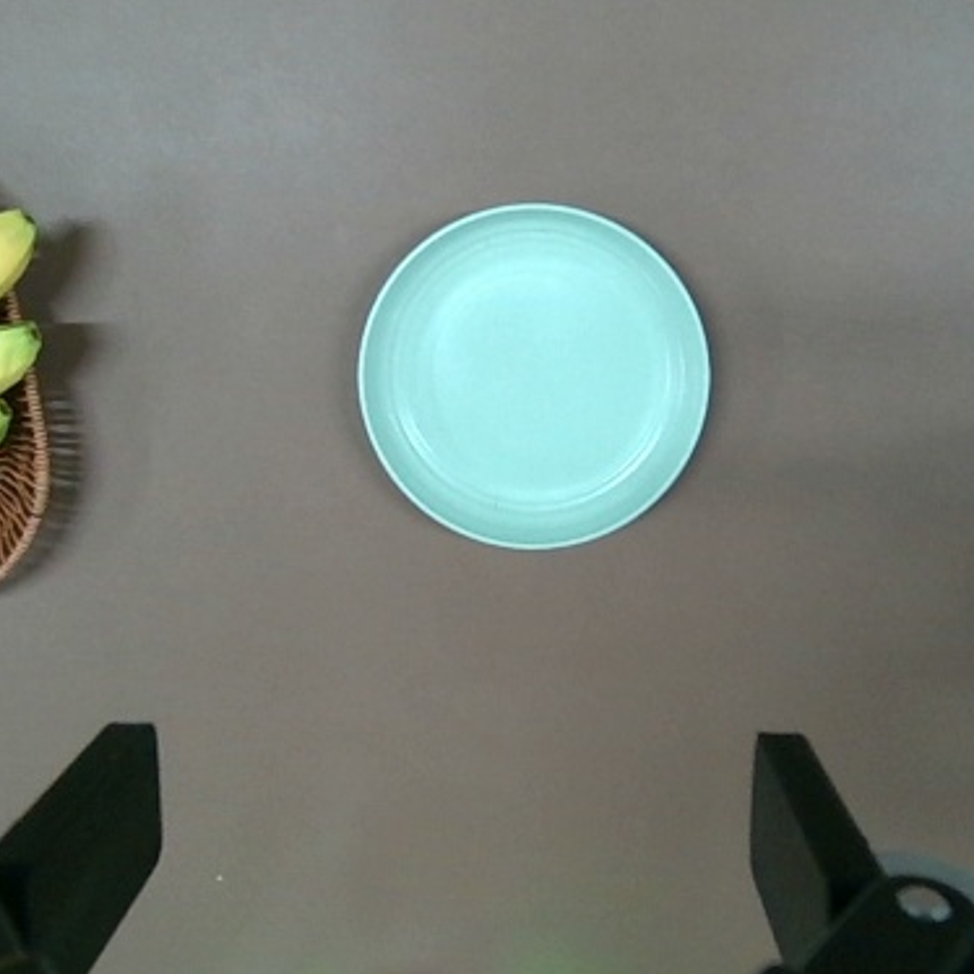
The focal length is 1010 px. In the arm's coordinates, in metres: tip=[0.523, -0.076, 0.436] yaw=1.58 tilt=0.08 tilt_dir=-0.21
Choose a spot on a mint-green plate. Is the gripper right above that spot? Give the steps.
Mint-green plate: pixel (532, 371)
Spot straight below the gripper: (517, 389)
Error right in the picture ≈ 0.009 m
Error up in the picture ≈ 0.011 m
Picture right, in the arm's axes = (cos(yaw), sin(yaw)) = (cos(1.58), sin(1.58)) = (-0.009, 1.000)
Picture up, in the arm's axes = (-sin(yaw), cos(yaw)) = (-1.000, -0.009)
Move = error right * picture right + error up * picture up = 0.009 * (-0.009, 1.000) + 0.011 * (-1.000, -0.009) = (-0.011, 0.009) m
Goal = tip + move = (0.523, -0.076) + (-0.011, 0.009) = (0.512, -0.067) m
Length of the move = sqrt((-0.011)^2 + 0.009^2) = 0.014 m
Lined up (within 0.02 m)? 0.014 < 0.02, so yes
